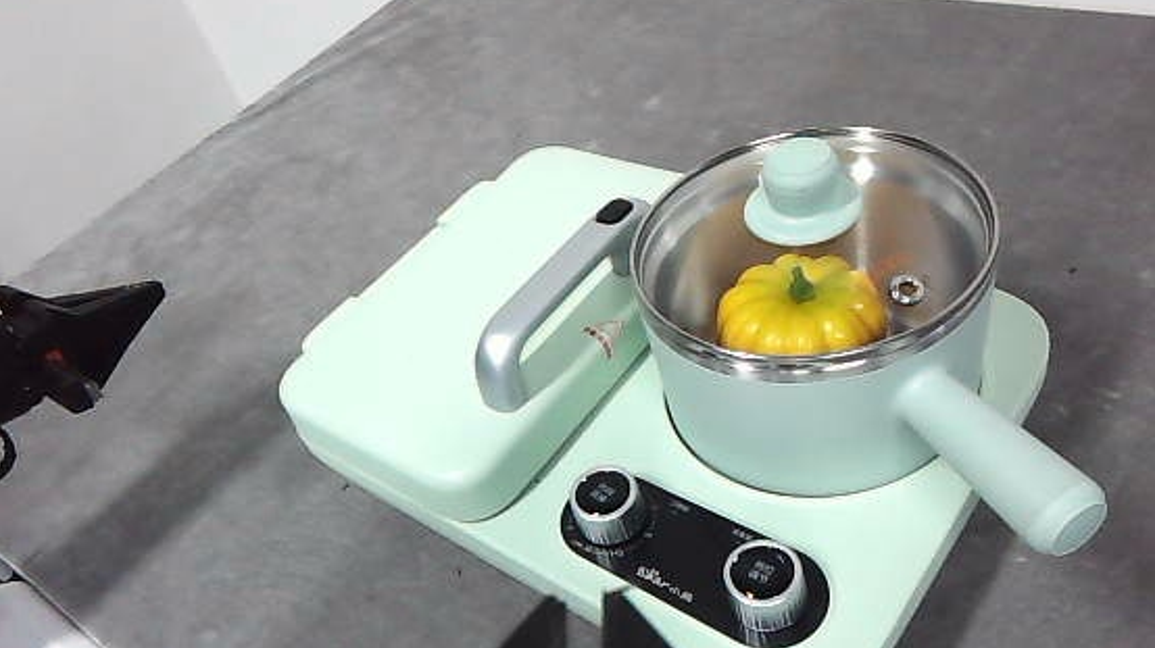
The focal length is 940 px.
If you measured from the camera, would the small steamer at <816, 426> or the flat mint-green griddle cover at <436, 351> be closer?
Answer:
The small steamer.
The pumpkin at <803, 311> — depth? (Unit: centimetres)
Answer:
Around 43.9 centimetres.
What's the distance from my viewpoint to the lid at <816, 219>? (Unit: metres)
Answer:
Around 0.394 metres.
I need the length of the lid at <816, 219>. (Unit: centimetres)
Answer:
Around 15.4 centimetres.
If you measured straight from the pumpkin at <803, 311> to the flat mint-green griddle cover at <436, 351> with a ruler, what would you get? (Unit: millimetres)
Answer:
Around 197 millimetres.
